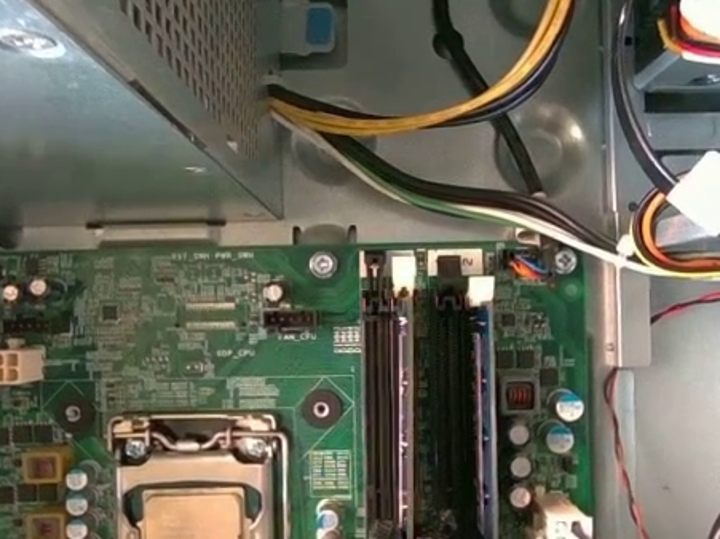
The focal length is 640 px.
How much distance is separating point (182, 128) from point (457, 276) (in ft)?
0.315

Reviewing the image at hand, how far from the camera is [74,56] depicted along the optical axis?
0.068 meters

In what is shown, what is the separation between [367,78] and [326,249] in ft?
0.192

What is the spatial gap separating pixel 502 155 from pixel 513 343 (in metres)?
0.061

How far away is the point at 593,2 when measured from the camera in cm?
20.6

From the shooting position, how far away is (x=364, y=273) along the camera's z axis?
19.0 centimetres

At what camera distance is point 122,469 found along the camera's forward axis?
186 millimetres

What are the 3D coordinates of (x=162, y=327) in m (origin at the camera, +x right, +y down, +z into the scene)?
(-0.060, 0.018, 0.193)

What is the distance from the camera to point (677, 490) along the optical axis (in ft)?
0.660

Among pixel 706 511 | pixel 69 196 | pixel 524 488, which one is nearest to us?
pixel 69 196

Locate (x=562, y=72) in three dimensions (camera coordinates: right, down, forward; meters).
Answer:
(0.065, -0.064, 0.205)

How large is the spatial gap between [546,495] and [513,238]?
77 millimetres

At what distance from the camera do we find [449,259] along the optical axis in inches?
6.85

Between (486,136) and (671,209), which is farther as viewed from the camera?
(486,136)

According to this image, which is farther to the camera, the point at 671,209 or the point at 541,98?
the point at 541,98

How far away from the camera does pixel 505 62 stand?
20.6 cm

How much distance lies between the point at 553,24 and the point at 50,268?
15.7 centimetres

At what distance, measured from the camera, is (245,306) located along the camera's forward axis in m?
0.193

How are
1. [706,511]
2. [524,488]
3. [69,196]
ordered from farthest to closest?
[706,511], [524,488], [69,196]

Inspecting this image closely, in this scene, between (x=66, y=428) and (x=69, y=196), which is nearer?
(x=69, y=196)

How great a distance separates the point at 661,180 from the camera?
0.433 ft

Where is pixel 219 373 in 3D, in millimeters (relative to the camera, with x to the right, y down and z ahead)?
(-42, 32, 191)

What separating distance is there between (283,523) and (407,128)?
0.393ft
